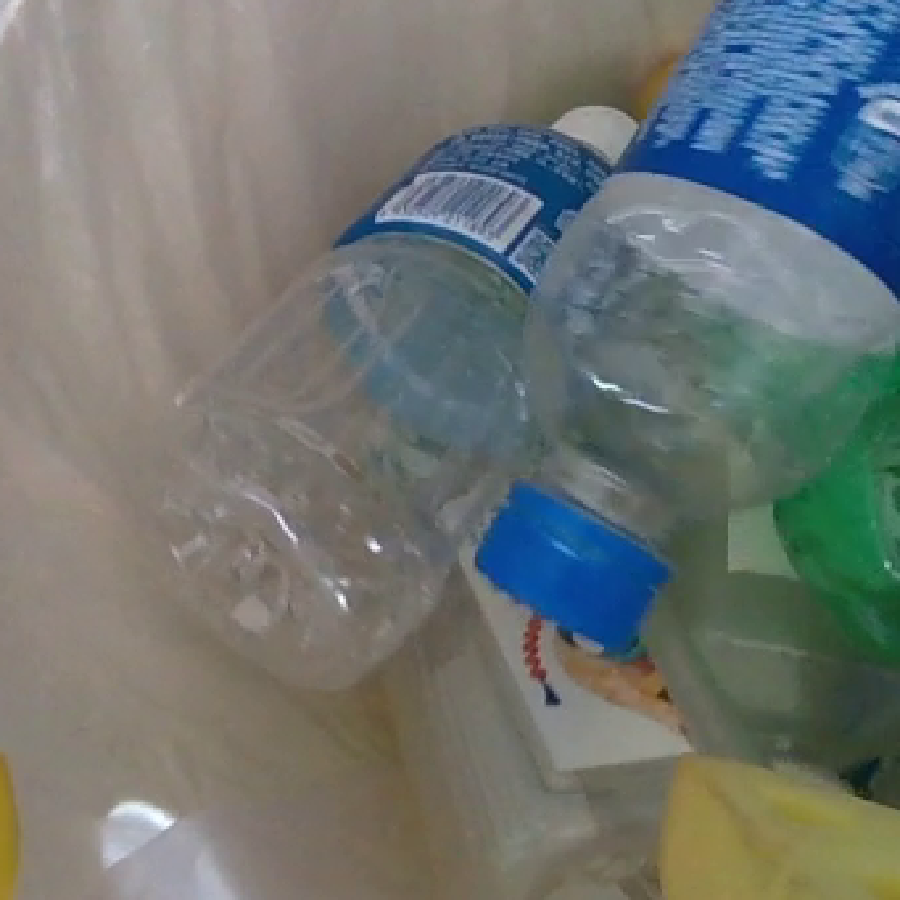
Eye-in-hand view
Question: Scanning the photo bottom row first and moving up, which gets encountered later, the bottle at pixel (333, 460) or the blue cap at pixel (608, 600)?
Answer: the bottle

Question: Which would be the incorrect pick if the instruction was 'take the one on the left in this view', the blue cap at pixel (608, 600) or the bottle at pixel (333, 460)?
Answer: the blue cap

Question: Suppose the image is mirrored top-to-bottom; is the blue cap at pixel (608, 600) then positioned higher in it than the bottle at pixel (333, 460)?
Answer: yes

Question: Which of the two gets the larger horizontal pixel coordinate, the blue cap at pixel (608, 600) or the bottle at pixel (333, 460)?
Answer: the blue cap

